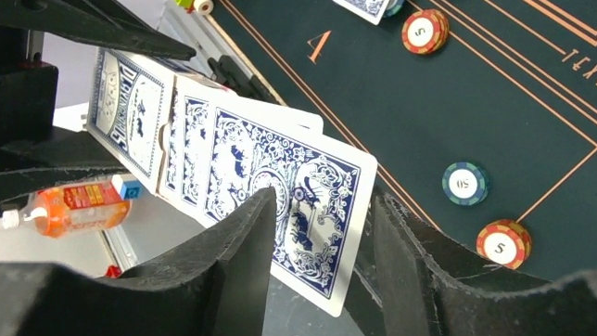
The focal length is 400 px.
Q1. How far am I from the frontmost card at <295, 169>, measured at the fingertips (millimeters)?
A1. 21 millimeters

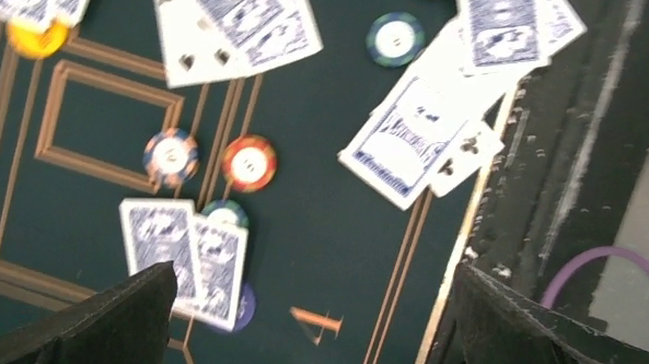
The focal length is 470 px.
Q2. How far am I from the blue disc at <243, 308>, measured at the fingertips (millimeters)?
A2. 258 millimeters

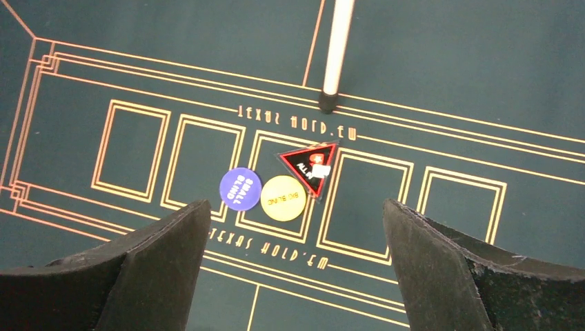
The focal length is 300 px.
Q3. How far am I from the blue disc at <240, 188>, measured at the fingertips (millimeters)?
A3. 189 millimeters

